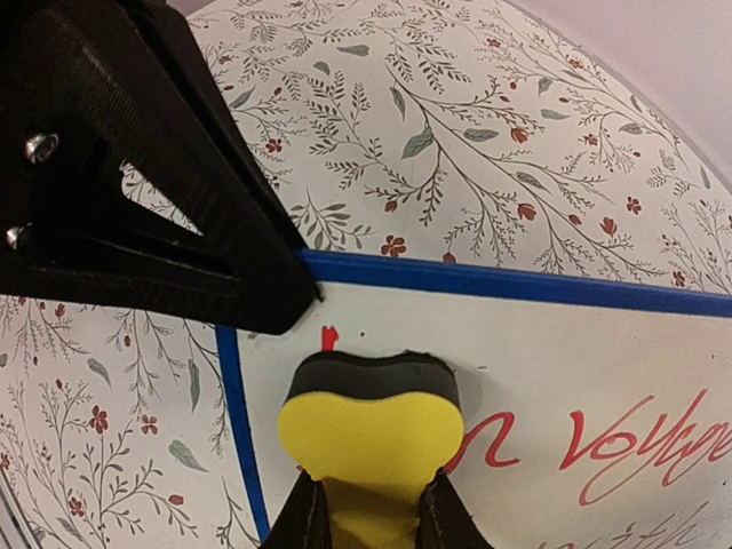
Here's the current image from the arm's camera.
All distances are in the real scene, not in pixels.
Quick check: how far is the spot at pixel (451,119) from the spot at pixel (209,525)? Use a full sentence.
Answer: A string stretched from the spot at pixel (451,119) to the spot at pixel (209,525) would measure 35.1 cm.
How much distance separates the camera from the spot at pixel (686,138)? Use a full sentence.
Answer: The z-distance from the camera to the spot at pixel (686,138) is 30.8 cm.
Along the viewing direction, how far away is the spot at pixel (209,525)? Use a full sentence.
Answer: From the viewpoint of this photo, the spot at pixel (209,525) is 20.1 cm away.
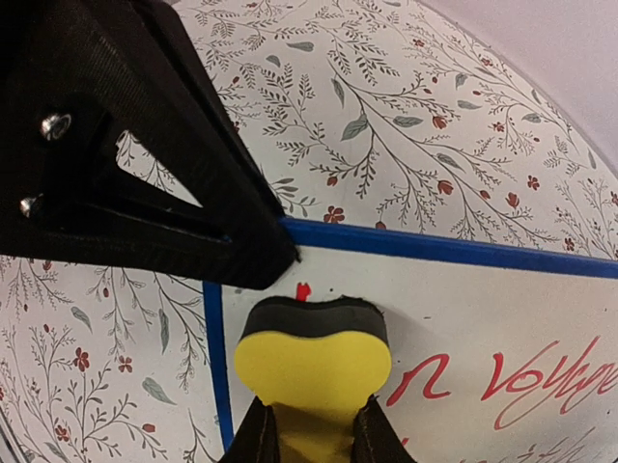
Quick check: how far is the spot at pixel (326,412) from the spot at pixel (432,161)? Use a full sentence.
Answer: A string stretched from the spot at pixel (326,412) to the spot at pixel (432,161) would measure 25.9 cm.
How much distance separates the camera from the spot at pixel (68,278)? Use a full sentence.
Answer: The z-distance from the camera to the spot at pixel (68,278) is 24.0 cm.
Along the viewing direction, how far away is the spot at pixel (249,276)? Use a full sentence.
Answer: From the viewpoint of this photo, the spot at pixel (249,276) is 8.1 cm away.
